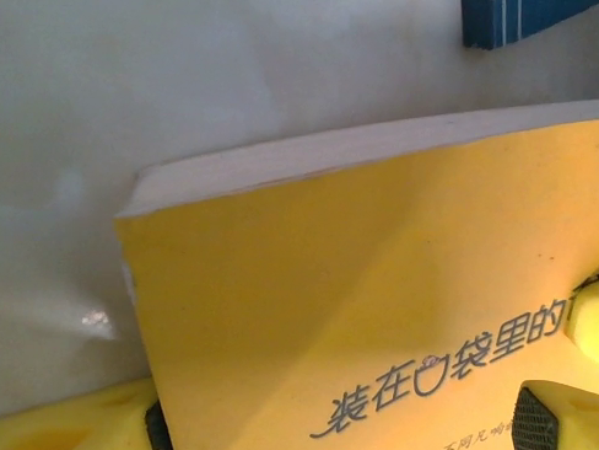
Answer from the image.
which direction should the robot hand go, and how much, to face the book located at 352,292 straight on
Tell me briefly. Roughly 0.000 meters left and 0.026 meters up.
